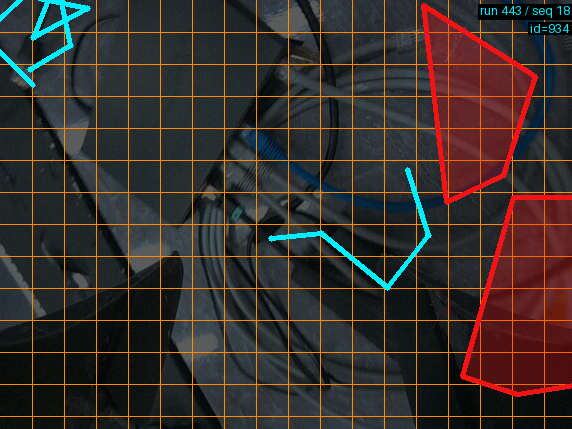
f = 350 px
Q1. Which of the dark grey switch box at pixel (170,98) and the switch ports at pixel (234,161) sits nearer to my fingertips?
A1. switch ports

